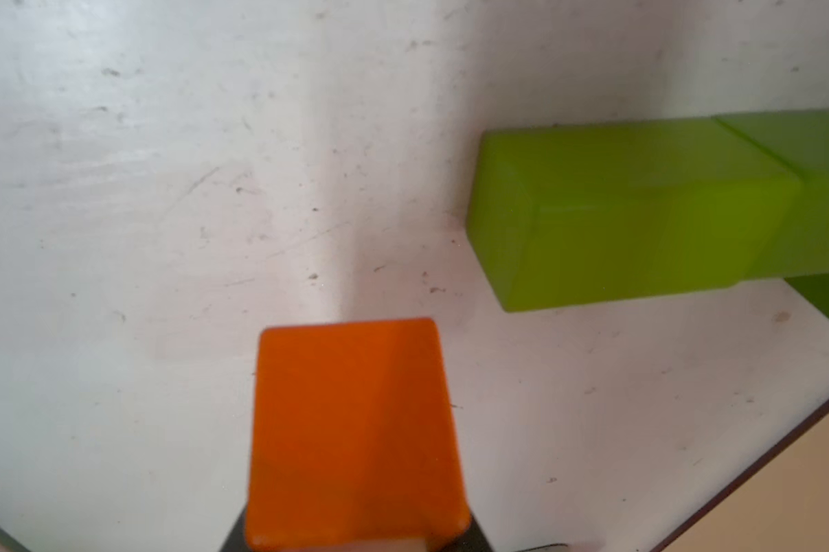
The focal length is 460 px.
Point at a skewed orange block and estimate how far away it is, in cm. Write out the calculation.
Position in the image: (356, 485)
Edge pixels: (252, 454), (456, 441)
Apparent size = sqrt((456 - 252)**2 + (454 - 441)**2) = 204 px
True size ~ 3.1 cm
Distance = focal length * true size / apparent size = 460 * 3.1 / 204 = 7.0 cm
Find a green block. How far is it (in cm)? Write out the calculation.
Position in the image: (617, 211)
Edge pixels: (628, 123), (639, 295)
Apparent size = sqrt((639 - 628)**2 + (295 - 123)**2) = 172 px
True size ~ 3.8 cm
Distance = focal length * true size / apparent size = 460 * 3.8 / 172 = 10.2 cm
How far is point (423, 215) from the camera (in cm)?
12.3
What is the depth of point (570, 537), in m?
0.306
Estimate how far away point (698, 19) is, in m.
0.102
